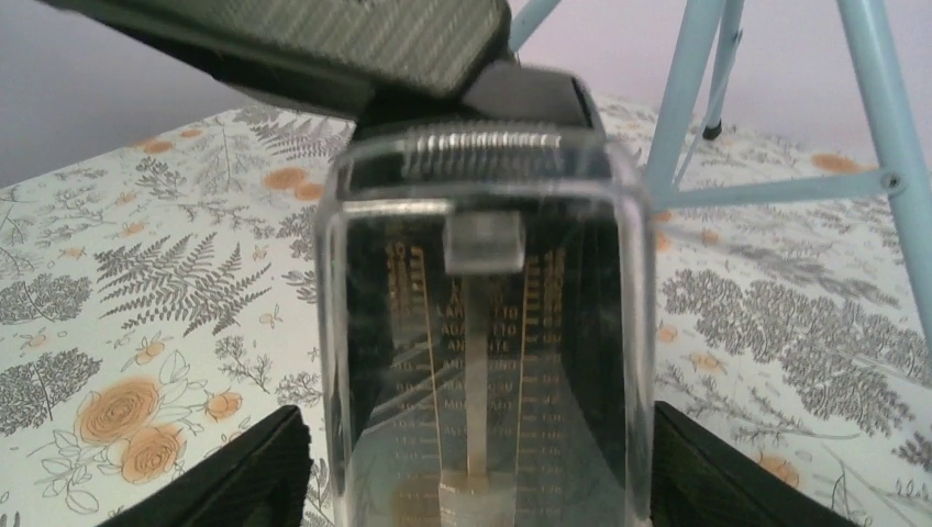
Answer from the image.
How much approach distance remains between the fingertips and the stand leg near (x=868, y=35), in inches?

5.6

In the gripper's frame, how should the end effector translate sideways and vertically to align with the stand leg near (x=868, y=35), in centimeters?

right 15.5; up 7.5

